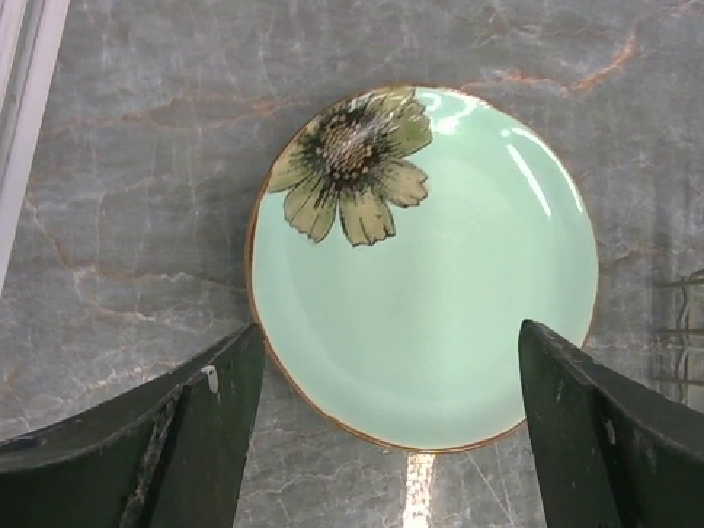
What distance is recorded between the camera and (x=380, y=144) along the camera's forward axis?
31.5 cm

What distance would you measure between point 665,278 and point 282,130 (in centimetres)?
26.4

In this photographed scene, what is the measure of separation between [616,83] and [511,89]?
83 mm

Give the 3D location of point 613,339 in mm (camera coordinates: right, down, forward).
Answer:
(165, 48, 347)

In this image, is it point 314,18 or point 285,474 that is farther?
point 314,18

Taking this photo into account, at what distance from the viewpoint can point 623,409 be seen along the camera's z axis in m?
0.086

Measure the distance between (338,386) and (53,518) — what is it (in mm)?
232

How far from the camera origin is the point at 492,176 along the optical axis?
33.1 cm

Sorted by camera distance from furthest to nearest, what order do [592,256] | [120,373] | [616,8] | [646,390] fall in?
[616,8] → [592,256] → [120,373] → [646,390]

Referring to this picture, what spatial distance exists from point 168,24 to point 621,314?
31.6cm

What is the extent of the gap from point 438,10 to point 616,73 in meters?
0.133

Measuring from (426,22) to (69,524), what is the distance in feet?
1.117

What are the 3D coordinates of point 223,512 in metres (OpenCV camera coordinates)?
(-0.026, 0.051, 0.118)

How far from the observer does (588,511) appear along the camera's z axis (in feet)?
0.309

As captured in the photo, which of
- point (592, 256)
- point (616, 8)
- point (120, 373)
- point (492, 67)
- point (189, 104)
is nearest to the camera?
point (120, 373)

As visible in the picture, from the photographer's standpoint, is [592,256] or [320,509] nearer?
[320,509]

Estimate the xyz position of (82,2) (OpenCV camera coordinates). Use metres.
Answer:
(-0.137, -0.133, 0.299)

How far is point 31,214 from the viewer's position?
0.280 meters

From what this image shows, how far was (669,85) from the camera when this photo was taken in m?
0.387

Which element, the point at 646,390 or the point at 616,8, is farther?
the point at 616,8

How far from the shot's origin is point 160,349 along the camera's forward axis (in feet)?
0.937

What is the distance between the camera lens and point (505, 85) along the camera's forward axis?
1.158 feet

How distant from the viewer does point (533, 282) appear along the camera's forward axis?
328 millimetres
